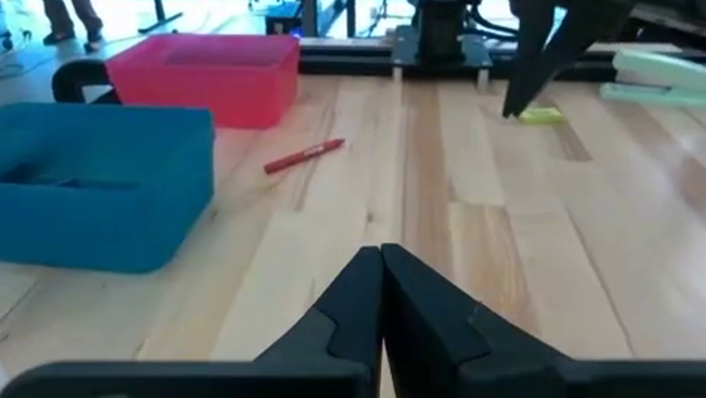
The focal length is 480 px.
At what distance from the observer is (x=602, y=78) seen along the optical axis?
23.66 inches

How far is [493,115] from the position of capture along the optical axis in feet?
1.709

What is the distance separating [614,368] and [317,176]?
0.382m

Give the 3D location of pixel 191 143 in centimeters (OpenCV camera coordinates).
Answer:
(-10.9, -3.7, 31.9)

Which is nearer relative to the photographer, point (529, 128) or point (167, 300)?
point (167, 300)

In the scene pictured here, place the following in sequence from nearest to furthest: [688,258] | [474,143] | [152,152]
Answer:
[688,258], [152,152], [474,143]

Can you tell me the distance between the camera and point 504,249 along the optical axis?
0.331 m

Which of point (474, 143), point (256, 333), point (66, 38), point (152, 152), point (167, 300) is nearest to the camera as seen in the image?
point (256, 333)

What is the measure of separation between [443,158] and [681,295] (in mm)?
207

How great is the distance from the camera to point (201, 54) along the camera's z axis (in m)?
0.576

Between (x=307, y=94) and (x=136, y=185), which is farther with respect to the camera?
(x=307, y=94)

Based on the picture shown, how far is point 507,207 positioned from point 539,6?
15.2cm

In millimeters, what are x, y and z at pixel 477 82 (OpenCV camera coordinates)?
(155, -146, 607)

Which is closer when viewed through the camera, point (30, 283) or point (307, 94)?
point (30, 283)

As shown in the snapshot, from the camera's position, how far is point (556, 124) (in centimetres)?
50.1

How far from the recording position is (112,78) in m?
0.481

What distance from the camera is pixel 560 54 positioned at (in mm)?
280

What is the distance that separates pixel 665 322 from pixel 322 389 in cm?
30.3

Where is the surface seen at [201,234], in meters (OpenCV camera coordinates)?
(-0.108, 0.025, 0.342)

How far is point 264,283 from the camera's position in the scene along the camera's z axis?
300mm

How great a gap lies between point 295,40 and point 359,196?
265 millimetres

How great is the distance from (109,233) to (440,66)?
1.479 ft

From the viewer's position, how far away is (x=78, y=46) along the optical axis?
333.8cm
